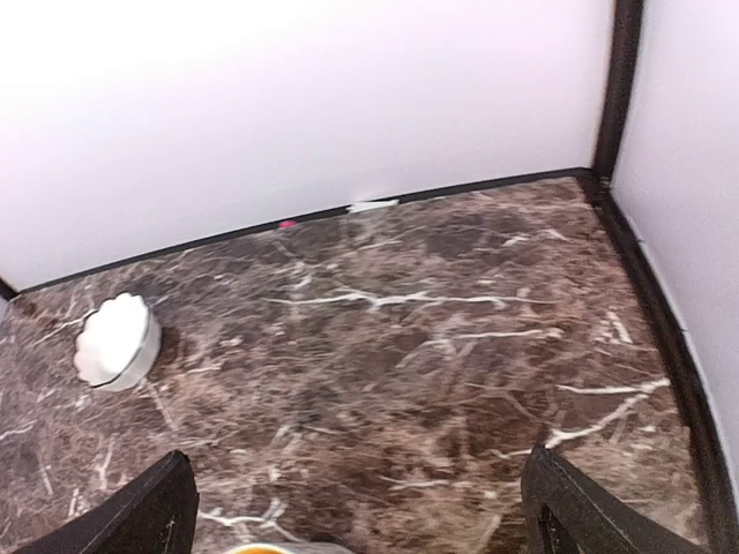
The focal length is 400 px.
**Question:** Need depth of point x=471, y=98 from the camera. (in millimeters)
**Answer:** Approx. 424 mm

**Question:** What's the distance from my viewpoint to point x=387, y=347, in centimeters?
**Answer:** Approx. 39.3 cm

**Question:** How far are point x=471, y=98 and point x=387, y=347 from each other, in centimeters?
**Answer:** Approx. 30.3 cm

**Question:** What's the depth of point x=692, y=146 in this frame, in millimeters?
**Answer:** Approx. 290 mm

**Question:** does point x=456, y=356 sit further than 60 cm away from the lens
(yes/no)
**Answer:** No

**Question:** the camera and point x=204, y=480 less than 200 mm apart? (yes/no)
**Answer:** No

